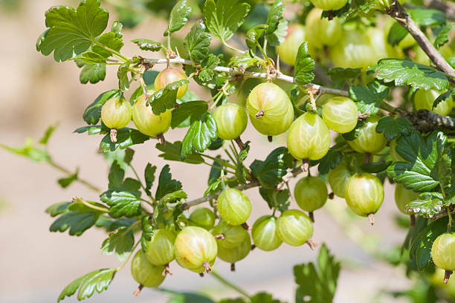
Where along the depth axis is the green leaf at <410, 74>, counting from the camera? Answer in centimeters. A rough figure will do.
Approximately 30 cm.
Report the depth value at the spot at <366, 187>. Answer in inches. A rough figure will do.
Estimated at 12 in.
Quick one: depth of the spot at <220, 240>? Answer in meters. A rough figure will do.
The camera is 0.32 m from the spot at <220, 240>.
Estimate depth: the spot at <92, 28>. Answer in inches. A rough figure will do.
12 in or so.
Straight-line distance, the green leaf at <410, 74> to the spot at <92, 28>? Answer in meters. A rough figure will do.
My estimate is 0.13 m.
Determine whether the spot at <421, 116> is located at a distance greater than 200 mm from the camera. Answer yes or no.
yes
